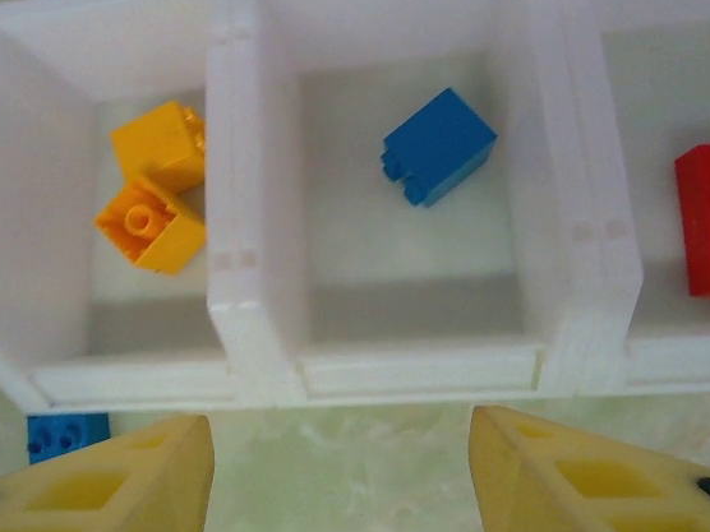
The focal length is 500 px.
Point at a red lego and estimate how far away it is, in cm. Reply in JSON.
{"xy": [704, 220], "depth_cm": 20.6}
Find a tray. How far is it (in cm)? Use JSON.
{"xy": [225, 302], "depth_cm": 17.4}
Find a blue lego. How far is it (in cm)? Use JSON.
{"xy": [438, 146], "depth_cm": 21.7}
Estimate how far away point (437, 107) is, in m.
0.220
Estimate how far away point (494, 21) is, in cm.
22.4
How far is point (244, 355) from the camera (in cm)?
18.9
